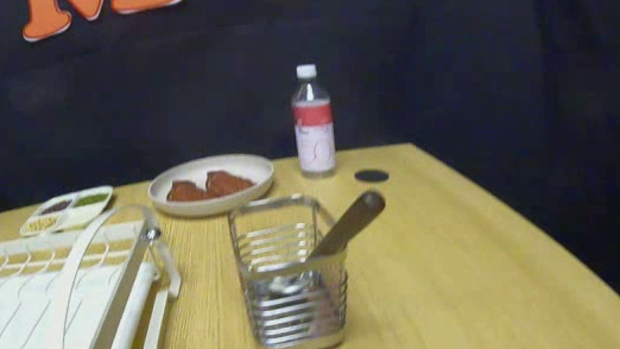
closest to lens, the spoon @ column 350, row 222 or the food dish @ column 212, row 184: the spoon
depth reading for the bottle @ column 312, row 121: 22.3 inches
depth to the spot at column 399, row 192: 20.9 inches
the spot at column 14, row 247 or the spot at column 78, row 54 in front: the spot at column 14, row 247
